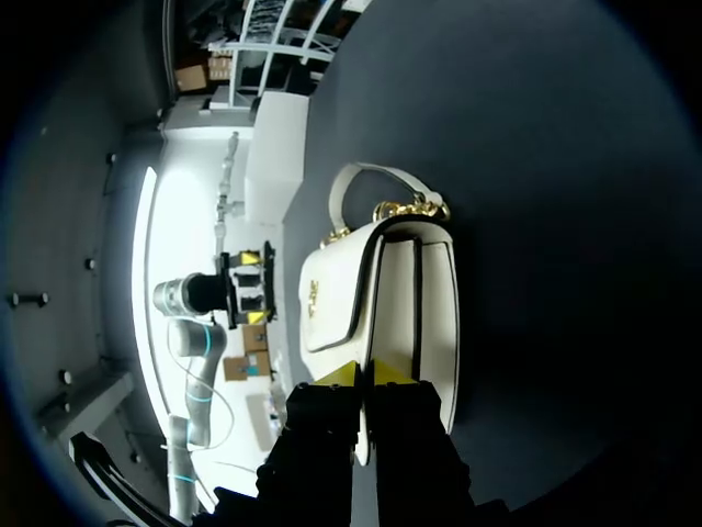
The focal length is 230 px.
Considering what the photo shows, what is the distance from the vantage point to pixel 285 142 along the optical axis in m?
0.50

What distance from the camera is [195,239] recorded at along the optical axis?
232.4cm

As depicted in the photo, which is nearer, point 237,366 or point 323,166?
point 323,166

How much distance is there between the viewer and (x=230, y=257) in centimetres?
37.7

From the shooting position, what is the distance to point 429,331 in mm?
126

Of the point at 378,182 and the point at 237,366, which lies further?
the point at 237,366

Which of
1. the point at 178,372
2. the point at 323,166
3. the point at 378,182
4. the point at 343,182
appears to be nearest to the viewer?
the point at 378,182

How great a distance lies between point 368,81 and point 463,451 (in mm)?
399

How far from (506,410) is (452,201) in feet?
0.43

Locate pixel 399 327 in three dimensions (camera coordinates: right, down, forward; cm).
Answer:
(2.0, 3.0, 12.1)

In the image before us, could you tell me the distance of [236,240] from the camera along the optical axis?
2.54m

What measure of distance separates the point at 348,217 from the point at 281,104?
497mm

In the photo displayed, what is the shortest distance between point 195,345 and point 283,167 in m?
0.49

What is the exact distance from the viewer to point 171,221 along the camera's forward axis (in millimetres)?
2171

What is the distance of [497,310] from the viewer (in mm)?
107

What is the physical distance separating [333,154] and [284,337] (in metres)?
0.67

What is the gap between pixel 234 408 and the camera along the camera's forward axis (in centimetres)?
240.0

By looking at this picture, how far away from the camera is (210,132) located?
236.6 cm

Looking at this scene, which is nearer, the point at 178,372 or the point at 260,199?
the point at 260,199

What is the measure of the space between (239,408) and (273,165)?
323.2 centimetres

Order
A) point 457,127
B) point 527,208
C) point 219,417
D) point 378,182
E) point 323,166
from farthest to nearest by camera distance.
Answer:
point 219,417 > point 323,166 > point 378,182 > point 457,127 > point 527,208

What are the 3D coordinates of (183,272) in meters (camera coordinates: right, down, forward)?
(-2.195, 0.008, 2.231)

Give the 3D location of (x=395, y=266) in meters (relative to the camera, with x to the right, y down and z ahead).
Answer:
(0.018, -0.003, 0.126)
